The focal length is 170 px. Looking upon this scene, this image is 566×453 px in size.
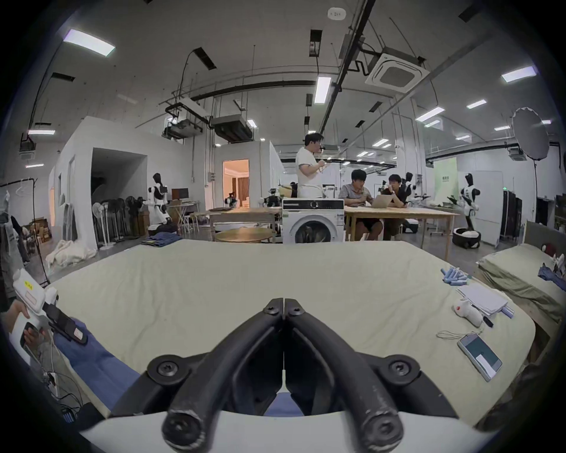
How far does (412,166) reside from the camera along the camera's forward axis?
500.3 cm

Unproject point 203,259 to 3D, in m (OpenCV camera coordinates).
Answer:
(-0.415, 0.171, 0.802)

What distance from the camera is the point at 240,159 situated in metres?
6.291

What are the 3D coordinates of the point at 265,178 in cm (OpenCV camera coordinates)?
(-67.2, -189.9, 639.7)

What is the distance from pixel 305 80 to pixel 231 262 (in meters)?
4.482

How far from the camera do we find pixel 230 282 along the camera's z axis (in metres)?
0.583

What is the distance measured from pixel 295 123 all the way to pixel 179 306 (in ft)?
32.668

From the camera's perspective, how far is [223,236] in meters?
1.936

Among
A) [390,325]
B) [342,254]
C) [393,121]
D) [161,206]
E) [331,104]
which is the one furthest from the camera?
[393,121]

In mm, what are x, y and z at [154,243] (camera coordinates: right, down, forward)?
(-895, 118, 946)

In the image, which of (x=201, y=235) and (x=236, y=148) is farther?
(x=236, y=148)

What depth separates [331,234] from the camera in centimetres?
157.8

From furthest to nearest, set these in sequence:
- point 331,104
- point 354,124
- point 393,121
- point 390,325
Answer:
point 354,124, point 393,121, point 331,104, point 390,325

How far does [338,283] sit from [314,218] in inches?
40.15

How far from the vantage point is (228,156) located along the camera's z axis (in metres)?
6.265

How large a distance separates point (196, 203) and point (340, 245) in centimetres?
575.7

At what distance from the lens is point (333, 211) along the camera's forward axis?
1.523 metres

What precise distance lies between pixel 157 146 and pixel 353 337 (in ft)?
20.419

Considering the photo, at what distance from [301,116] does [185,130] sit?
593.4 centimetres

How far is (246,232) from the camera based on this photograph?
213.5cm

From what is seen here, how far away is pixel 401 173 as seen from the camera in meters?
5.443

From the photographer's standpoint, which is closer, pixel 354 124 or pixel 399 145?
pixel 399 145

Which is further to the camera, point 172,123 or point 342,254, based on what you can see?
point 172,123
